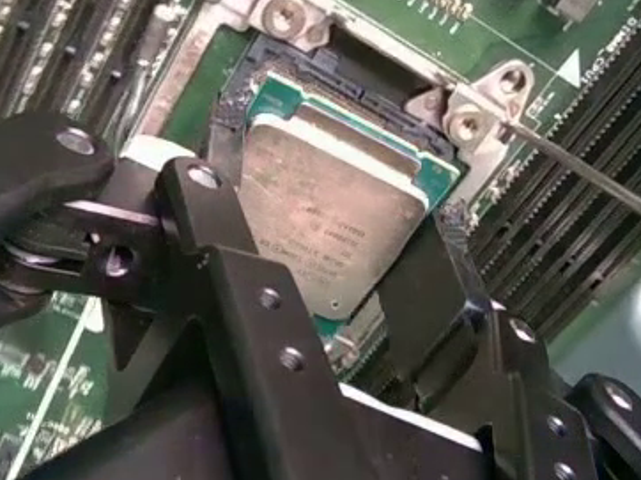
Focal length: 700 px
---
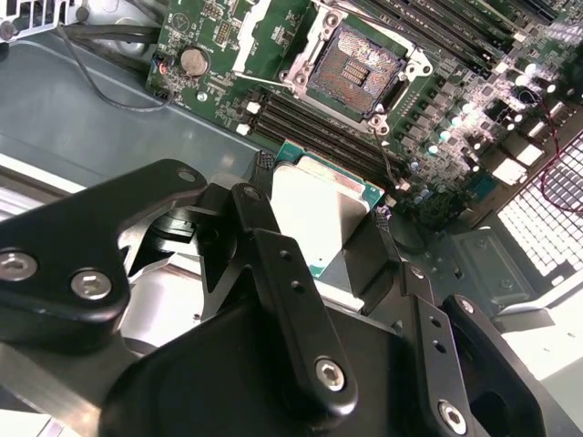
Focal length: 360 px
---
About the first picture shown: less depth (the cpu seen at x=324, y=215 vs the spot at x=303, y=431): the spot at x=303, y=431
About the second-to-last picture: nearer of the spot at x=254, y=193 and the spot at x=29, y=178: the spot at x=29, y=178
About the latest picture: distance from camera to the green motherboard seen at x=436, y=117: 29.8 cm
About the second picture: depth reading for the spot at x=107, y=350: 6.4 cm
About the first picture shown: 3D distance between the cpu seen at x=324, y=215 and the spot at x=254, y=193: 1.6 cm
